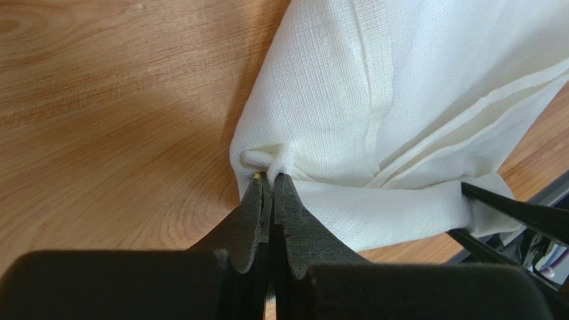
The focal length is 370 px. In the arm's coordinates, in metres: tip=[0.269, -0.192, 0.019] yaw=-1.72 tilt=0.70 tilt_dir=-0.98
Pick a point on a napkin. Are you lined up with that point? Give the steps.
Napkin: at (419, 55)
Where the gripper would land if it went straight down: (258, 170)
Error right in the picture: about 0.092 m
Error up in the picture: about 0.039 m
Picture right, in the arm's axes = (cos(yaw), sin(yaw)) = (cos(-1.72), sin(-1.72)) = (-0.149, -0.989)
Picture up, in the arm's axes = (-sin(yaw), cos(yaw)) = (0.989, -0.149)
Move = error right * picture right + error up * picture up = 0.092 * (-0.149, -0.989) + 0.039 * (0.989, -0.149) = (0.025, -0.097) m
New position = tip + move = (0.269, -0.192) + (0.025, -0.097) = (0.294, -0.289) m
Distance to move = sqrt(0.025^2 + (-0.097)^2) = 0.100 m
Lined up (within 0.02 m)? 0.100 >= 0.02, so no
